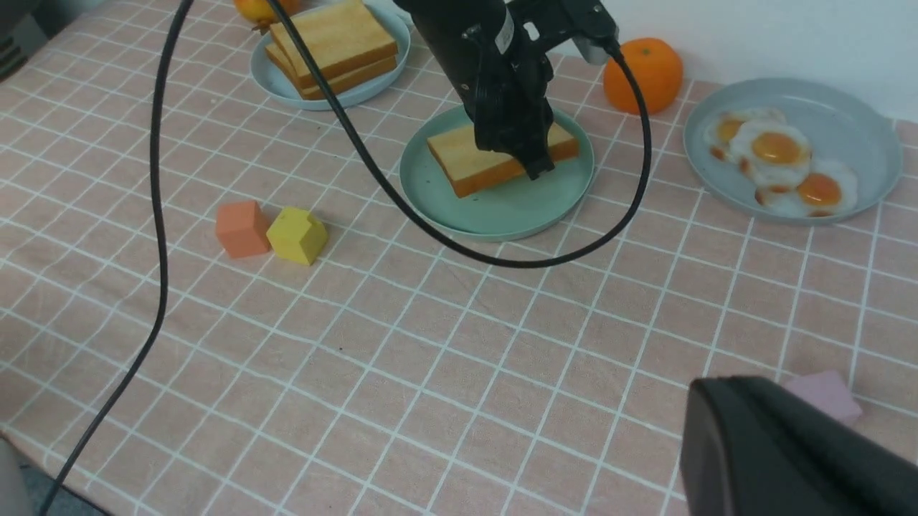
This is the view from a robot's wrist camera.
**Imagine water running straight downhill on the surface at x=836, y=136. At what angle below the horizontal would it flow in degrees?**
2

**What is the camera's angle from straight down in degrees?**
39

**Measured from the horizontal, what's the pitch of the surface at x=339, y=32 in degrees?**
2

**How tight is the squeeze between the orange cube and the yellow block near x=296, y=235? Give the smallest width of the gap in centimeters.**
1.1

